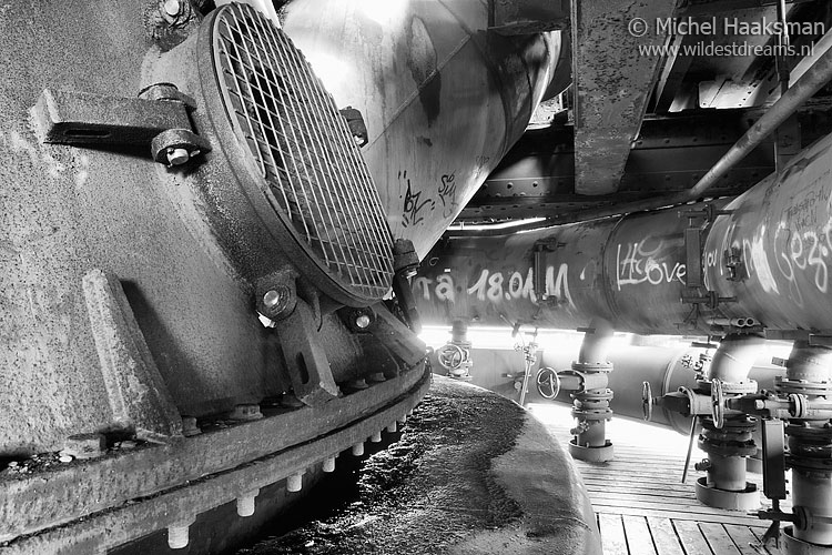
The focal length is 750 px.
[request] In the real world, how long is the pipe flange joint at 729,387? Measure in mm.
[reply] 322 millimeters.
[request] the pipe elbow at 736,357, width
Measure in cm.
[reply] 22.4 centimeters.
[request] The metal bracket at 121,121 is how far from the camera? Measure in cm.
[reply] 159.6 centimeters.
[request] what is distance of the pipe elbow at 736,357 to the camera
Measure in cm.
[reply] 412.3 centimeters.
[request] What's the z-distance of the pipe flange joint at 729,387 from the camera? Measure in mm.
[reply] 4094 millimeters.
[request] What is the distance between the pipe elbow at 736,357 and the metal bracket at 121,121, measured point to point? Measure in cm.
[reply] 355.8 centimeters.
